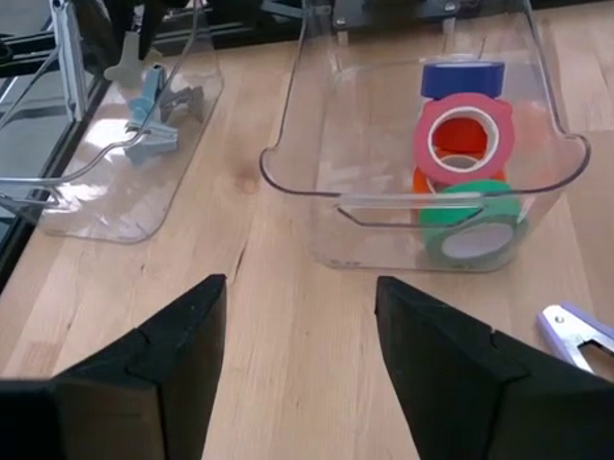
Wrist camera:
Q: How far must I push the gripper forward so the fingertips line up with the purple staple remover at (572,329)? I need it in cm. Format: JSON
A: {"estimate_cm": 11.4}
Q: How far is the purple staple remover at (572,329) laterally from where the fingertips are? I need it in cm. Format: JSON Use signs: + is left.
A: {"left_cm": -16.9}
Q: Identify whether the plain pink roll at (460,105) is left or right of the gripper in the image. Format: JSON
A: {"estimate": "right"}
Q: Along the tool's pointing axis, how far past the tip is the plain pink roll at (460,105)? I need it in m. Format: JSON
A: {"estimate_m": 0.199}
